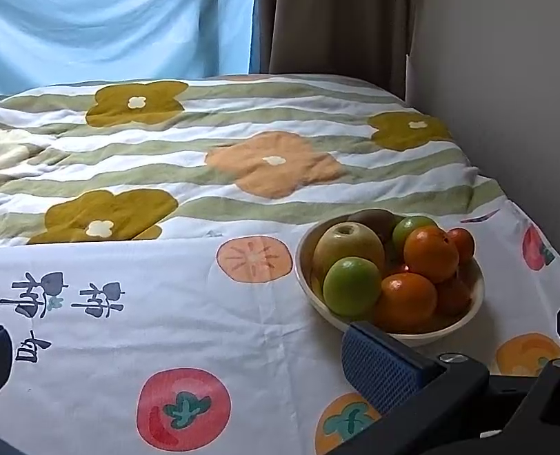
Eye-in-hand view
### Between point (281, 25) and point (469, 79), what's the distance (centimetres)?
I'd say 62.8cm.

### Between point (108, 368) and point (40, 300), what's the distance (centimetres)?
I'd say 12.1cm.

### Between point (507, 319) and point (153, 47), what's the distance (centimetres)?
I'd say 152.5cm.

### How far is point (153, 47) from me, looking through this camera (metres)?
It's 1.670m away.

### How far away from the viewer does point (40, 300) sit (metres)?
Estimated at 0.477m.

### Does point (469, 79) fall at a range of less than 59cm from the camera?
No.

